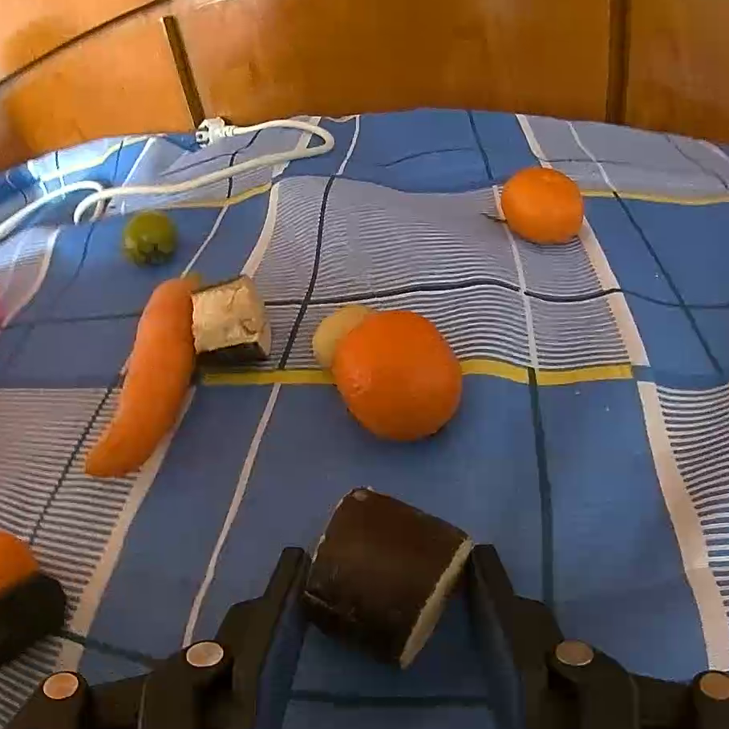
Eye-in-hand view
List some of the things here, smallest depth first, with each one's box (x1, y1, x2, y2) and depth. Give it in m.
orange fruit: [332, 311, 462, 441]; 0.136 m
orange carrot: [85, 279, 196, 477]; 0.165 m
beige round object: [312, 304, 375, 371]; 0.166 m
orange fruit: [500, 167, 583, 245]; 0.203 m
green round fruit: [123, 210, 177, 265]; 0.238 m
white power cord: [73, 119, 335, 223]; 0.376 m

